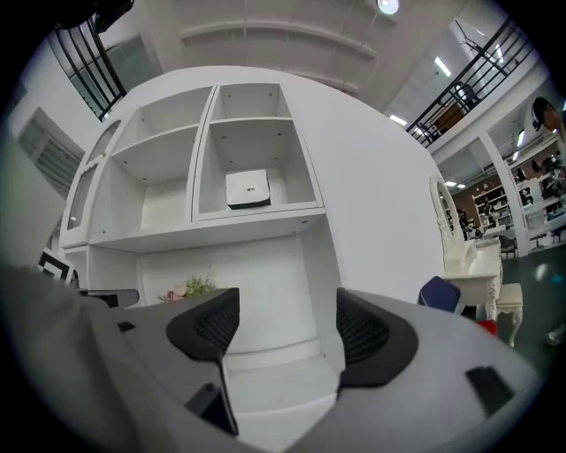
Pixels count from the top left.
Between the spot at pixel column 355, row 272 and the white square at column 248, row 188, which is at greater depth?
That's the spot at pixel column 355, row 272.
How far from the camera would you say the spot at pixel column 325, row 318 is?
33.7cm from the camera.
